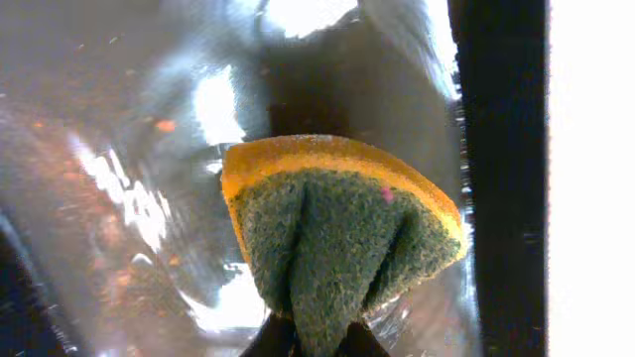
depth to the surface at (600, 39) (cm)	12.3
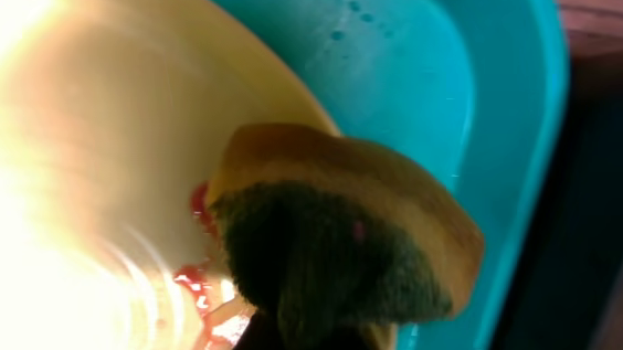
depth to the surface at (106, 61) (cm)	8.3
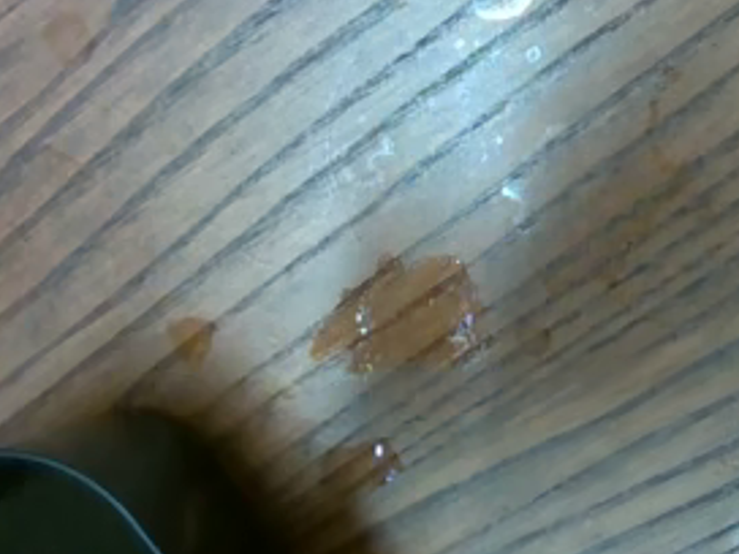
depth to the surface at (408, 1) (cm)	17.1
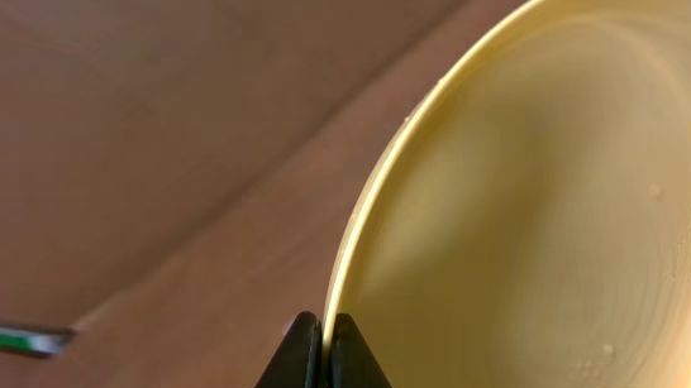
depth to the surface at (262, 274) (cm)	53.7
